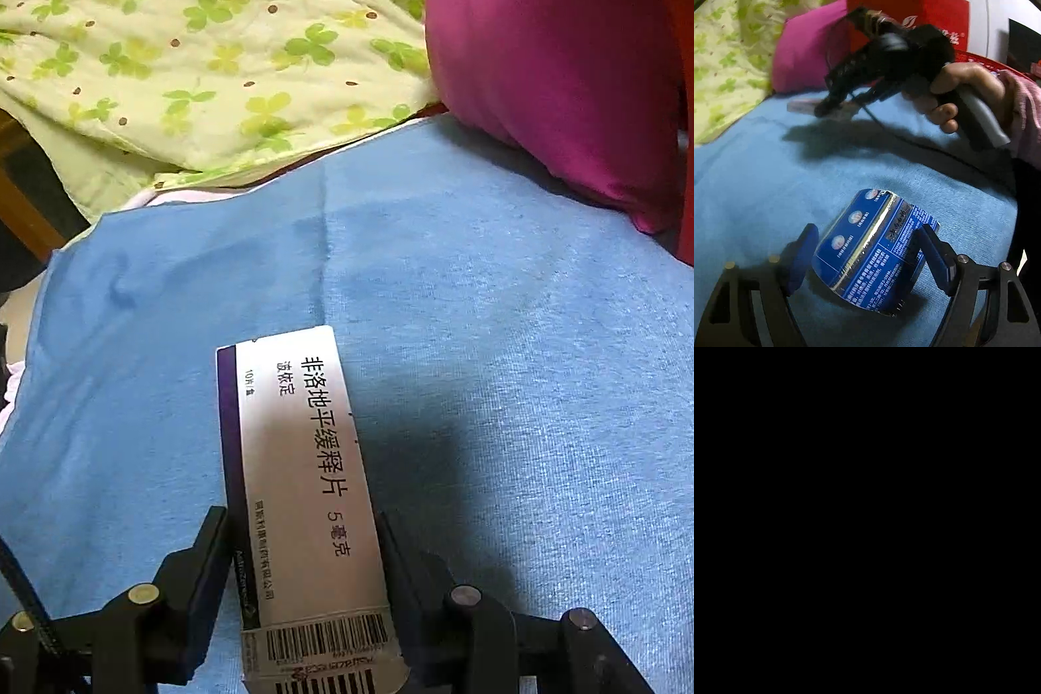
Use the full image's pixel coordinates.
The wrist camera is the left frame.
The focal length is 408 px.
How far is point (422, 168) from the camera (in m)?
0.319
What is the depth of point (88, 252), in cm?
50.9
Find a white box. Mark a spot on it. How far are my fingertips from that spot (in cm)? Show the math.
Where the fingertips would meet: at (303, 520), depth ≈ 12.9 cm
White box: at (306, 504), depth ≈ 10.9 cm
Ahead = object depth − fingertip depth = 10.9 − 12.9 = -2.0 cm
Right of the fingertips ≈ 0.1 cm
Down from the fingertips ≈ -1.0 cm
Straight-line distance = √(ahead² + right² + down²) = √((-2.0)² + 0.1² + (-1.0)²) = 2.2 cm
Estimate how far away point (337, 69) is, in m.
0.495
